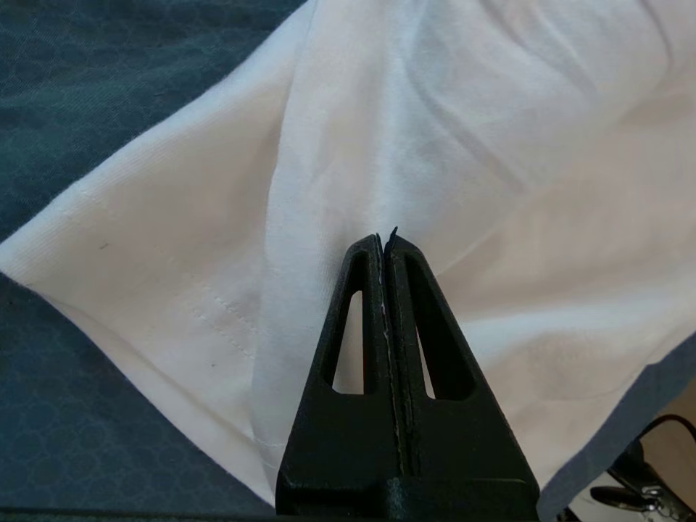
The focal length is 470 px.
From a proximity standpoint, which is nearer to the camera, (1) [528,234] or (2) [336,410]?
(2) [336,410]

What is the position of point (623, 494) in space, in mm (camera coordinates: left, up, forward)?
(-220, -187, 374)

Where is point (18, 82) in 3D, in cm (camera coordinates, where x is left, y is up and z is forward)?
(9.2, 5.0, 13.0)

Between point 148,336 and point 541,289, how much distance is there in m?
0.125

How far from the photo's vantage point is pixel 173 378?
0.440ft

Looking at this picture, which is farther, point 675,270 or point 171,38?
point 675,270

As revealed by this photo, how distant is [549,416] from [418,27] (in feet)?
0.444

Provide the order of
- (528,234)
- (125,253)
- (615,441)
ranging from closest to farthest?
(125,253) → (528,234) → (615,441)

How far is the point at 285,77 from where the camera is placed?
0.130 meters

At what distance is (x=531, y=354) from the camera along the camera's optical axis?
152mm

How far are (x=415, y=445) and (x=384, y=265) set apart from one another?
4.8 centimetres

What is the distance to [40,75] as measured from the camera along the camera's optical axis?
132mm

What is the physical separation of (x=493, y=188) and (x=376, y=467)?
0.314ft

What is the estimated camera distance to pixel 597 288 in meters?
0.167

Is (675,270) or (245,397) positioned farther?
(675,270)

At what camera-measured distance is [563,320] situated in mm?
157

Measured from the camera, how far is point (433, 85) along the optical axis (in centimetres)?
13.4

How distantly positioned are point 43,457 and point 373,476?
11.1 centimetres

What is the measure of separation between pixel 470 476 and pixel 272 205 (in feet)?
0.281

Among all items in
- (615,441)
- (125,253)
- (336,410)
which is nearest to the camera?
(336,410)

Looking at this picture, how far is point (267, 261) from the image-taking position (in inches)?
5.07

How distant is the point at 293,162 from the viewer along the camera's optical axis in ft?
0.420

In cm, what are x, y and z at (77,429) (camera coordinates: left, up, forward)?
(7.8, -4.9, 13.4)
